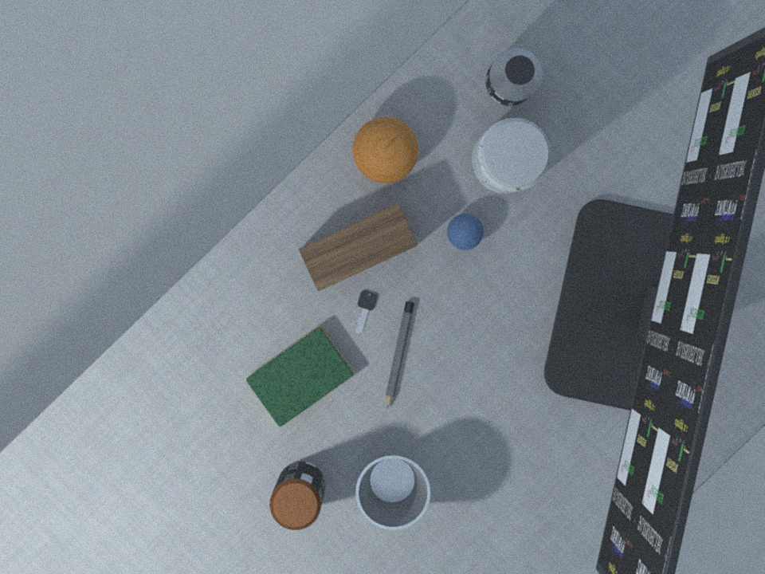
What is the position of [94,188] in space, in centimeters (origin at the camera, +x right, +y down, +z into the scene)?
(-45.0, -15.4, 254.8)

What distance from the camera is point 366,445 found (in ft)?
5.899

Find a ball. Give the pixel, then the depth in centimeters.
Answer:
(465,231), 175.0 centimeters

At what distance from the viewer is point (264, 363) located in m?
1.795

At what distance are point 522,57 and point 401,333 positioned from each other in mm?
336

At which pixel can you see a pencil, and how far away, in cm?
(399, 351), 178.5 cm

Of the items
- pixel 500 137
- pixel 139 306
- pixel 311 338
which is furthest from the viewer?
pixel 139 306

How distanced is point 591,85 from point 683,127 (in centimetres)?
11.0

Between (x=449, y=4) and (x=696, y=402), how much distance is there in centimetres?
130.4

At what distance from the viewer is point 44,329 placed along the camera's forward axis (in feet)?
8.383

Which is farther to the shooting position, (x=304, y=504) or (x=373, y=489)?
(x=373, y=489)

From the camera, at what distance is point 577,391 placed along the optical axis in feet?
5.861

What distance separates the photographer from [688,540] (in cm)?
256.8

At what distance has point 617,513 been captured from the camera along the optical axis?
161.3 cm

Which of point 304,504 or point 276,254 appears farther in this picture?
point 276,254

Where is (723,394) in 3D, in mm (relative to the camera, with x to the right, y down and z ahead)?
(375, 118, 1797)

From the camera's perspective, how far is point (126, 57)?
2.541 meters

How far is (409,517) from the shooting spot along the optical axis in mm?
1726

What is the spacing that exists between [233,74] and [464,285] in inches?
34.63
